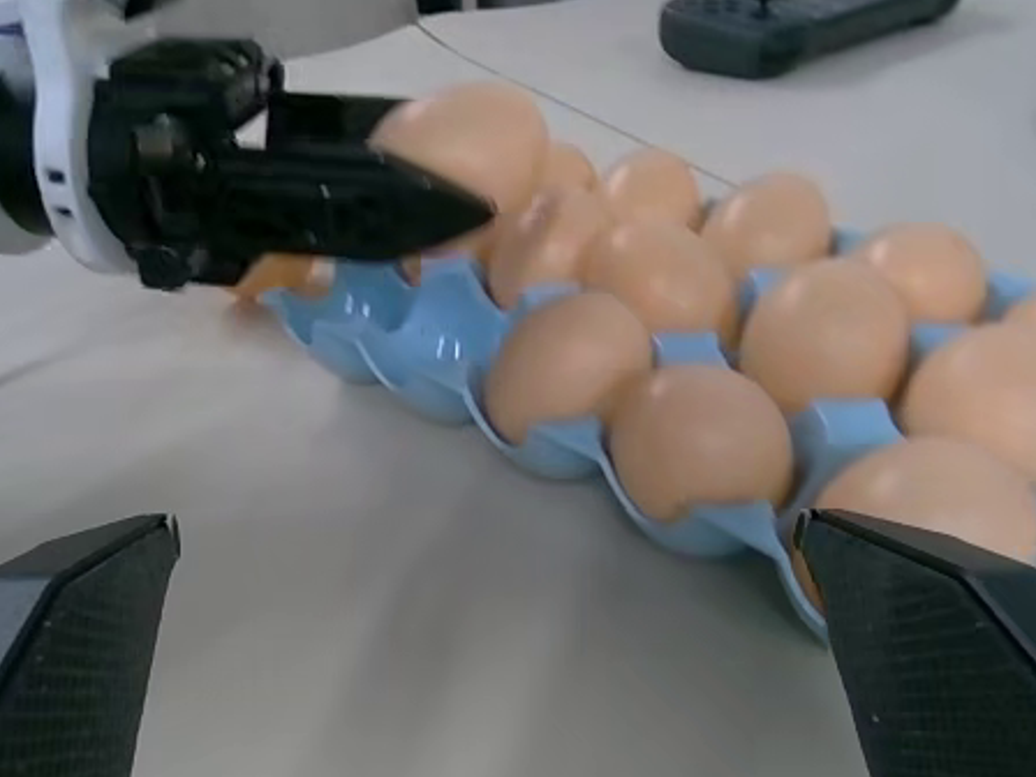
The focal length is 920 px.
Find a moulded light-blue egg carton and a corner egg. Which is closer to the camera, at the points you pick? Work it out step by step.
Moulded light-blue egg carton: pixel (394, 331), depth ≈ 30.0 cm
Corner egg: pixel (697, 438), depth ≈ 20.4 cm
Depths: 20.4 < 30.0
Closer: corner egg
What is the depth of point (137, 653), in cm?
9.0
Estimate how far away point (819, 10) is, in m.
0.58
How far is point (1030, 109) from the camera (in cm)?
46.2
